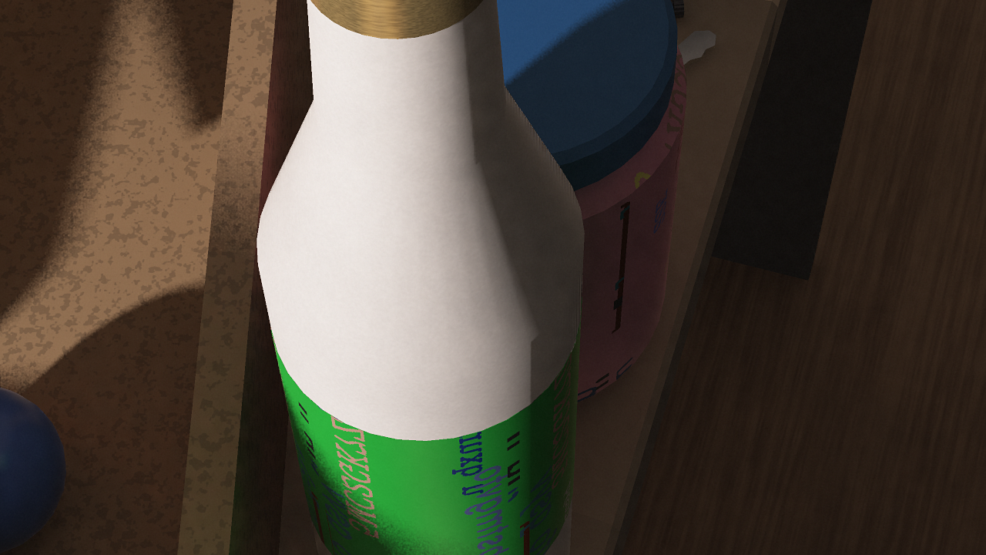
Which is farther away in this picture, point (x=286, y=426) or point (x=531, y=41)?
point (x=286, y=426)
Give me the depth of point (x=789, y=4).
127.0 cm
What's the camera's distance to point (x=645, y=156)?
43.7 cm
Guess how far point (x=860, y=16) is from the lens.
126.0 cm
